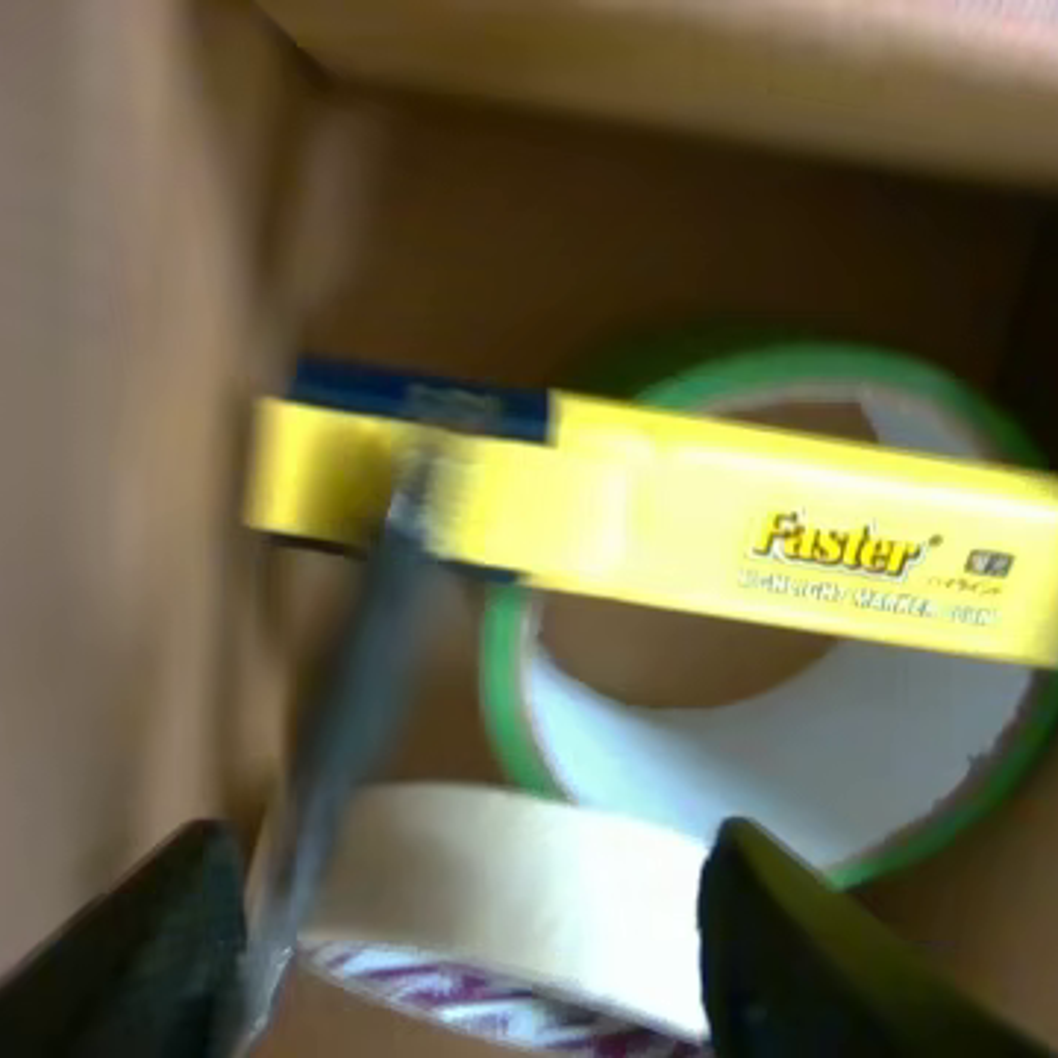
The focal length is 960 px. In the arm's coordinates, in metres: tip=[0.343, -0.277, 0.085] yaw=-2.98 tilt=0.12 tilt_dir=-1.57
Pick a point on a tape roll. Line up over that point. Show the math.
Tape roll: at (868, 753)
Where the gripper would land: (475, 676)
Gap right in the picture ≈ 0.066 m
Gap up in the picture ≈ -0.024 m
Picture right, in the arm's axes = (cos(yaw), sin(yaw)) = (cos(-2.98), sin(-2.98)) = (-0.987, -0.161)
Picture up, in the arm's axes = (-sin(yaw), cos(yaw)) = (0.161, -0.987)
Move = gap right × picture right + gap up × picture up = 0.066 × (-0.987, -0.161) + (-0.024) × (0.161, -0.987) = (-0.069, 0.013) m
Target = tip + move = (0.343, -0.277) + (-0.069, 0.013) = (0.274, -0.264) m
Length of the move = √((-0.069)² + 0.013²) = 0.070 m
Lined up before moving (within 0.02 m)? 0.070 ≥ 0.02, so no
